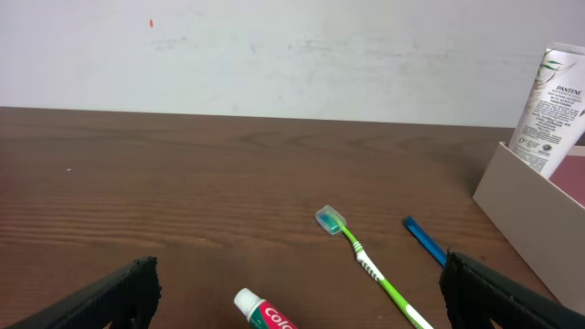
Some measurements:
What's the straight distance from the spot at pixel x=433, y=159 over to the spot at pixel x=160, y=185, in inches? Format: JSON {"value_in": 17.3}
How far from the camera would you say the spot at pixel x=462, y=71 is, in inches? Format: JSON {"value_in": 22.8}
Which is farther out, the spot at pixel x=560, y=146 or the spot at pixel x=376, y=188? Format: JSON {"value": "spot at pixel x=376, y=188"}
Does the gap between the lens and the spot at pixel x=379, y=272 exceed 7 in? Format: JSON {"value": true}
Range to the spot at pixel x=433, y=159, in inches? Format: JSON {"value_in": 20.2}
